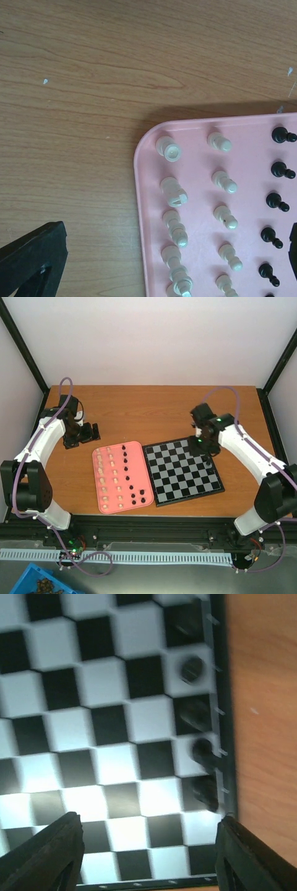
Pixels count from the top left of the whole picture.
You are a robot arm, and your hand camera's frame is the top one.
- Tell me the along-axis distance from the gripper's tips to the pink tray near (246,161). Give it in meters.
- 0.136 meters
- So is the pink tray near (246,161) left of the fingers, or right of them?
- Right
